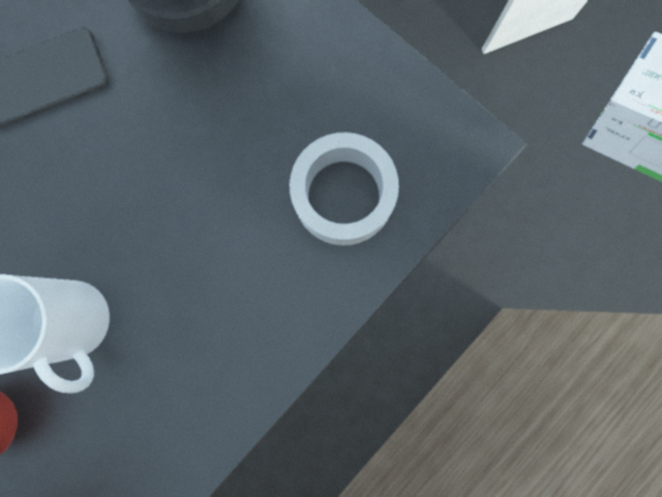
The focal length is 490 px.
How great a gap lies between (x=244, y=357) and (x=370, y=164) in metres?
0.237

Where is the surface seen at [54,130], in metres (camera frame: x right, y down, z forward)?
(-0.303, -0.129, 0.534)

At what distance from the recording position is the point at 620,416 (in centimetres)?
55.0

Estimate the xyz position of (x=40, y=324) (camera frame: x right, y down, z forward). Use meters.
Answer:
(-0.302, 0.079, 0.507)

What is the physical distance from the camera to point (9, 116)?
0.528 metres

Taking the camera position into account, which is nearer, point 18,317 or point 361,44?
point 18,317

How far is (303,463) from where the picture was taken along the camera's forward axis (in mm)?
1225

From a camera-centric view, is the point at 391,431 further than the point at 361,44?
Yes

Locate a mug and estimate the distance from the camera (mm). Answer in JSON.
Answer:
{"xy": [62, 329], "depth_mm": 425}

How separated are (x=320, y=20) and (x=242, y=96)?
12.2 centimetres

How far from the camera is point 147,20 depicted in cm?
53.3

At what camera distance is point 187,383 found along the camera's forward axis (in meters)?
0.501

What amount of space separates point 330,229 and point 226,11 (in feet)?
0.904

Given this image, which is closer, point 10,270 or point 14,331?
point 14,331

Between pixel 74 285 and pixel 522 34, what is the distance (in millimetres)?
1284

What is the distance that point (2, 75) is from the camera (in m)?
0.533

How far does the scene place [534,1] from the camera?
1.141m

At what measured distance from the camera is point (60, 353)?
441mm
